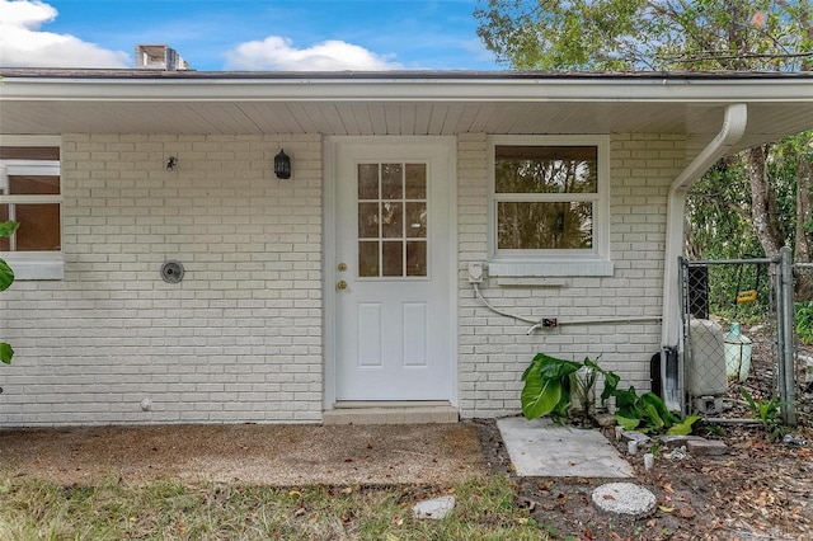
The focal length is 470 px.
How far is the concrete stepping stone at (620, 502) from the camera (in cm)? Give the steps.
Opposite edges: (591, 493), (656, 505)
True span ≈ 32.7 cm
Span in the image = √((656 − 591)² + (505 − 493)²) = 66 px
Distance from the camera = focal length × true span / span in the image = 470 × 32.7 / 66 = 232.9 cm
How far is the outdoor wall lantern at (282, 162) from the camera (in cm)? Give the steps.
Opposite edges: (282, 149), (282, 179)
True span ≈ 22.5 cm
Span in the image = 179 − 149 = 30 px
Distance from the camera = focal length × true span / span in the image = 470 × 22.5 / 30 = 352.5 cm
